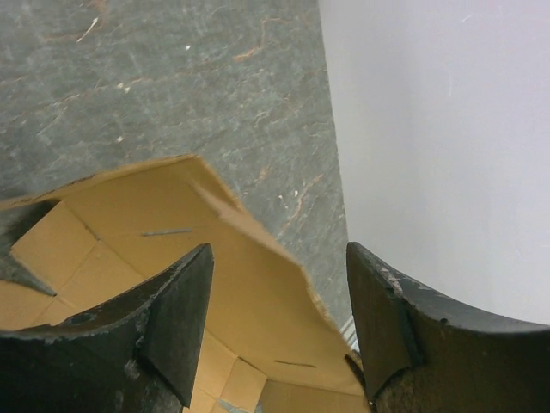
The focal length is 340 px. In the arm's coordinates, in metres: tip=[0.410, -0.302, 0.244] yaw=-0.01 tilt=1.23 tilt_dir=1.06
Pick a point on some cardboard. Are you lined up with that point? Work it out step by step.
Cardboard: at (117, 225)
Spot straight below the gripper: (59, 243)
Error right in the image ≈ 0.025 m
Error up in the image ≈ 0.015 m
Image right, in the arm's axes = (cos(yaw), sin(yaw)) = (cos(-0.01), sin(-0.01)) = (1.000, -0.010)
Image up, in the arm's axes = (-sin(yaw), cos(yaw)) = (0.010, 1.000)
Move = error right × image right + error up × image up = 0.025 × (1.000, -0.010) + 0.015 × (0.010, 1.000) = (0.025, 0.015) m
Goal = tip + move = (0.410, -0.302) + (0.025, 0.015) = (0.435, -0.287) m
Length of the move = √(0.025² + 0.015²) = 0.029 m
Lined up (within 0.02 m)? 0.029 ≥ 0.02, so no
